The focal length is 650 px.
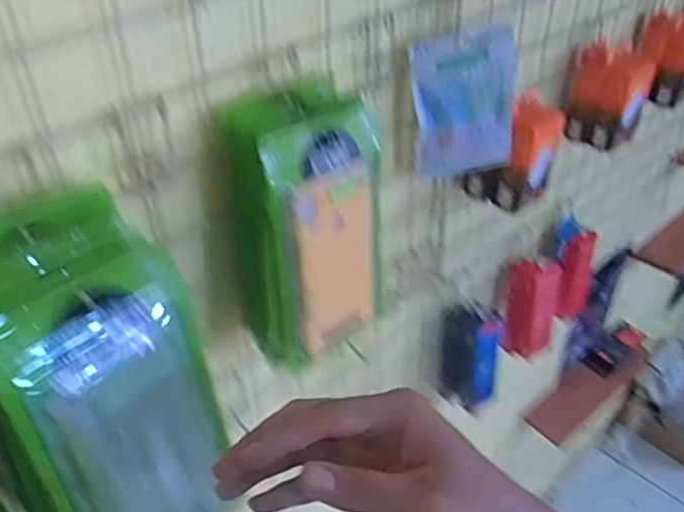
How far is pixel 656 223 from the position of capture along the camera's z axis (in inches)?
57.13

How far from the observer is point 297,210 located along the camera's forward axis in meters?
0.488

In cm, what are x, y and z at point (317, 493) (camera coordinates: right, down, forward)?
(-1.1, 10.9, 30.3)

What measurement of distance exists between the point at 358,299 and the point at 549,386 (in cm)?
102.3

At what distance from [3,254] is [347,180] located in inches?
9.83

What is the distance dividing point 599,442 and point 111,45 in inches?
72.22

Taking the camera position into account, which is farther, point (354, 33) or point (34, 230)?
point (354, 33)

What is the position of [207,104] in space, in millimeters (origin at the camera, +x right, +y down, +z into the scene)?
(-98, -110, 466)

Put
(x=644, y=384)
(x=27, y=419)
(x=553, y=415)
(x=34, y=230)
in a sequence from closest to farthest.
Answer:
(x=27, y=419) → (x=34, y=230) → (x=553, y=415) → (x=644, y=384)

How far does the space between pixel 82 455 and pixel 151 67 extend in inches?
9.62

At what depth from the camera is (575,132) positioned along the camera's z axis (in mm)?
881

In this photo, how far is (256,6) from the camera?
46.1 cm

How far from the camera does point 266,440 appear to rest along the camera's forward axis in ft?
1.042

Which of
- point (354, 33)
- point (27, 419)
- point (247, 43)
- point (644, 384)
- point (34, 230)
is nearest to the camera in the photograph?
point (27, 419)

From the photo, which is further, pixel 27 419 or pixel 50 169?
pixel 50 169

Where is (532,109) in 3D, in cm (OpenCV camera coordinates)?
(20.2, -15.6, 69.8)

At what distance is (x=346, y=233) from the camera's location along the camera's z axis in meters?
0.529

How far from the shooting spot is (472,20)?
0.671m

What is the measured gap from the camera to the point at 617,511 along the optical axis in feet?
5.909

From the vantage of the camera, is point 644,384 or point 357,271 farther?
point 644,384

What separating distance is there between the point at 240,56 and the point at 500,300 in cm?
62.7

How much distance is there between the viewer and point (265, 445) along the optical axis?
12.48 inches

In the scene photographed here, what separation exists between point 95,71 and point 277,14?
0.473 feet
